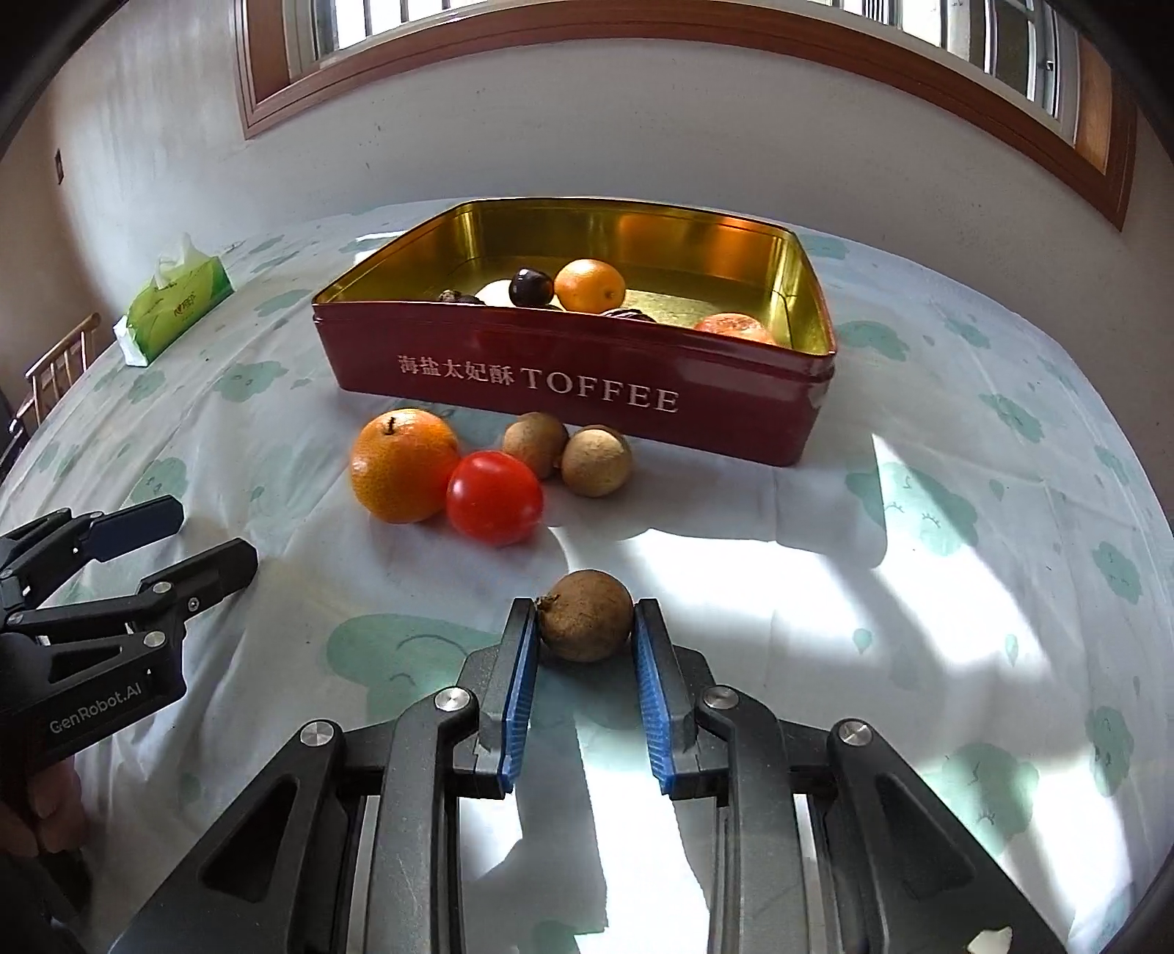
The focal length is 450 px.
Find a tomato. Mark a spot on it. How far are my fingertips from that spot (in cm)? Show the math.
Where the fingertips would meet: pixel (588, 622), depth ≈ 12.9 cm
Tomato: pixel (495, 494), depth ≈ 13.2 cm
Ahead = object depth - fingertip depth = 13.2 - 12.9 = 0.3 cm
Right of the fingertips ≈ -2.7 cm
Down from the fingertips ≈ -3.7 cm
Total distance = √(ahead² + right² + down²) = √(0.3² + (-2.7)² + (-3.7)²) = 4.6 cm
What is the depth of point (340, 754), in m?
0.060
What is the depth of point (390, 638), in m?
0.127
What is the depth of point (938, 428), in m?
0.184
